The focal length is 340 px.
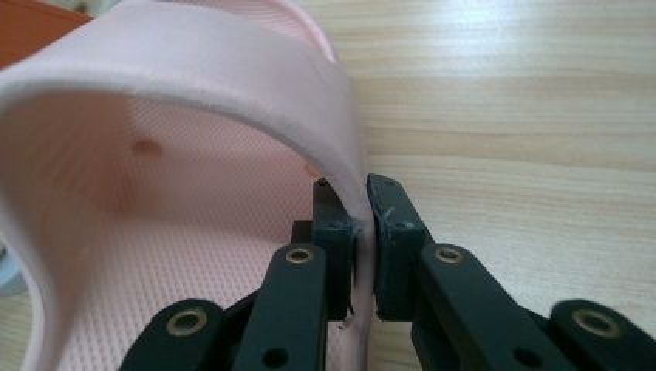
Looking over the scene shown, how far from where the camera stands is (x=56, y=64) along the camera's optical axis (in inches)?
2.71

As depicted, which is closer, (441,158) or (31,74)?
(31,74)

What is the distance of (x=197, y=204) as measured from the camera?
0.170 m

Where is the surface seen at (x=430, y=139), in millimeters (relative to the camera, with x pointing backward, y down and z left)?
(-162, -22, -50)

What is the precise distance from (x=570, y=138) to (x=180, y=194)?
0.187m

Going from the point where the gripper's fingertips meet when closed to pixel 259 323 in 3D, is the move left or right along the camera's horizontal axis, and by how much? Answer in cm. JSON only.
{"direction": "left", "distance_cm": 1.9}

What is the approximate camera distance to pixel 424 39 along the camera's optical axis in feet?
0.623

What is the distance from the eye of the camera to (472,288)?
0.060 metres

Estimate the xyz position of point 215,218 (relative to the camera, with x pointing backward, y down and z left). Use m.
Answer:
(-0.167, 0.017, 0.055)

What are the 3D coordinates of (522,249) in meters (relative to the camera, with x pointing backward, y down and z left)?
(-0.133, 0.026, -0.077)

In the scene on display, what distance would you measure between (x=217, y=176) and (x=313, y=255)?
0.390ft

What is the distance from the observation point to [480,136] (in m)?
0.157

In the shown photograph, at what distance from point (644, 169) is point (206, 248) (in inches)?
7.52

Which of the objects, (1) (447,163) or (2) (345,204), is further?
(1) (447,163)

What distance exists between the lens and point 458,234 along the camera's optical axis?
0.141 meters

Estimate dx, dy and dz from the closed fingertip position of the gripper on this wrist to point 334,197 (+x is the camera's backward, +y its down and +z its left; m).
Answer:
(0.021, -0.003, 0.007)

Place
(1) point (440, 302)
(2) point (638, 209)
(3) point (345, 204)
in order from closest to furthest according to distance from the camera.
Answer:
(1) point (440, 302) → (3) point (345, 204) → (2) point (638, 209)

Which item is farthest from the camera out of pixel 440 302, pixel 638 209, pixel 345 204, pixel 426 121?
pixel 426 121

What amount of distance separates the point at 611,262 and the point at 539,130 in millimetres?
61

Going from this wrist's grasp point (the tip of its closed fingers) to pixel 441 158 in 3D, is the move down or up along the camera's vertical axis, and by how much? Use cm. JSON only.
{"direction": "up", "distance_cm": 1.9}

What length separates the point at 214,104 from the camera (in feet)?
0.233

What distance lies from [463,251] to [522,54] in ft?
0.476

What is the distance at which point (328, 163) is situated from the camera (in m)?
0.079

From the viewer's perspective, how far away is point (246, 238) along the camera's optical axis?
16.1cm

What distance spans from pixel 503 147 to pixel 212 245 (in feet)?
0.468

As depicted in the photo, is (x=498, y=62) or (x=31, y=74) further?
(x=498, y=62)

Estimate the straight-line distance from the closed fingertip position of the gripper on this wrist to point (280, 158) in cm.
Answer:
7.3
